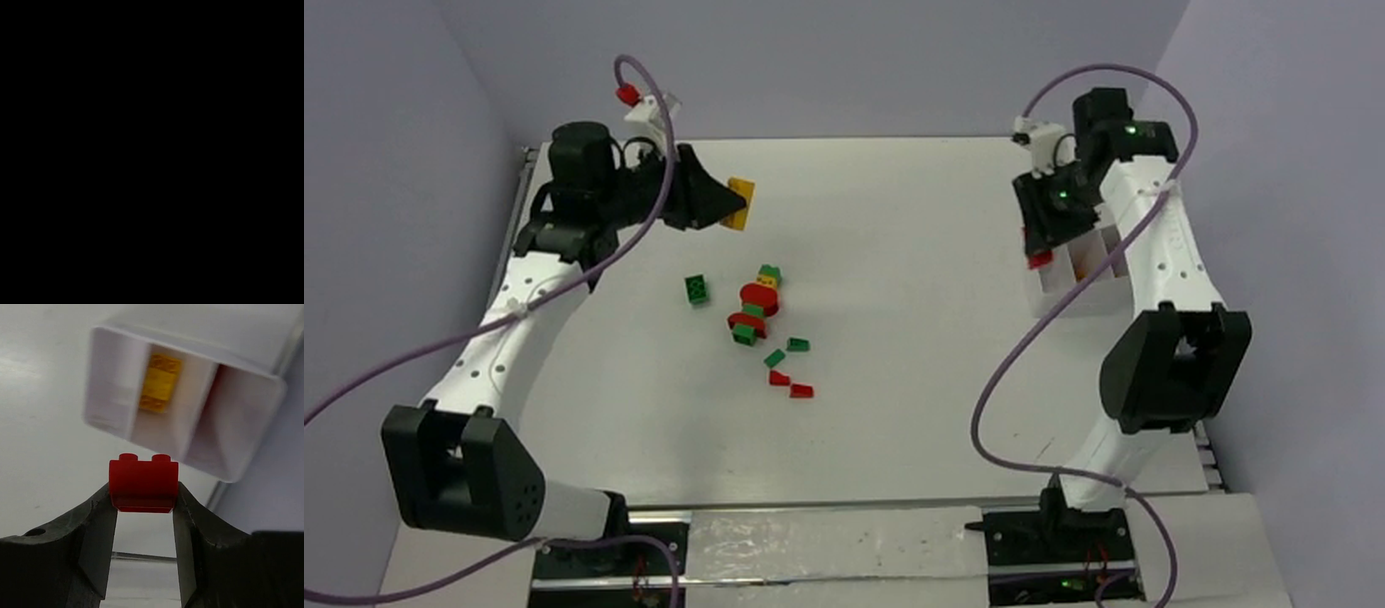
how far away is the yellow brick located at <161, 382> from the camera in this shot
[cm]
28.1 cm
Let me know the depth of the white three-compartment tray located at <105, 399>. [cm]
30.6 cm
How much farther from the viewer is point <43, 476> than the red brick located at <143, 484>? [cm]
25.4 cm
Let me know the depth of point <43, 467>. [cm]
35.8 cm
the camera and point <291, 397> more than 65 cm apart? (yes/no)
No
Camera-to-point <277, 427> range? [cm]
34.0 cm
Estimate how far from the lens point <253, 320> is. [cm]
27.6 cm
